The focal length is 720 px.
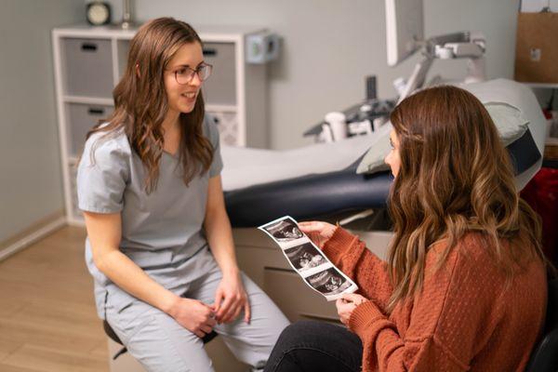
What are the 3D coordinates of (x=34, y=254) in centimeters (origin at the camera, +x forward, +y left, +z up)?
(305, 104, -29)

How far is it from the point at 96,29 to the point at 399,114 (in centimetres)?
230

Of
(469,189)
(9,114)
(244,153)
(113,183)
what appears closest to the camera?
(469,189)

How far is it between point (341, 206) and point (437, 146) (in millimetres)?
628

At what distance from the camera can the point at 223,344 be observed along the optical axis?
1.91 m

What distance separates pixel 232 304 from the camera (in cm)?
175

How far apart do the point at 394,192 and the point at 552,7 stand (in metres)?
1.64

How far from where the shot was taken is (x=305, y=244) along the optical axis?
160cm

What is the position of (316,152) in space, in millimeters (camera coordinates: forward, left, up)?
(2309, -121, 106)

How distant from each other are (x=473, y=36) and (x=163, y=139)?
144cm

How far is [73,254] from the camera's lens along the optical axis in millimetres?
3064

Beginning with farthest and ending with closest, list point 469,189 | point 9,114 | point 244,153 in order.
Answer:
1. point 9,114
2. point 244,153
3. point 469,189

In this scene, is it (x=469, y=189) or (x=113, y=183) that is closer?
(x=469, y=189)

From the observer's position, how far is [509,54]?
307 cm

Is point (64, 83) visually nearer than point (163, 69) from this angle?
No

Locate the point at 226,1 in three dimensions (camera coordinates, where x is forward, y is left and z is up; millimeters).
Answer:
(3383, 247, 869)

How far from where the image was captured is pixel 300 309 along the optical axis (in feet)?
6.53

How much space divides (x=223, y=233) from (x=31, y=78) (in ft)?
5.43

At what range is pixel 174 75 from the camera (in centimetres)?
168

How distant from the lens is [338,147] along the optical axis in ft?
7.60

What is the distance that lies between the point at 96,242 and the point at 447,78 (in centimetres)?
192

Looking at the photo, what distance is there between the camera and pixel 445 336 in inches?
44.4

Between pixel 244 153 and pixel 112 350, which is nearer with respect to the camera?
pixel 112 350
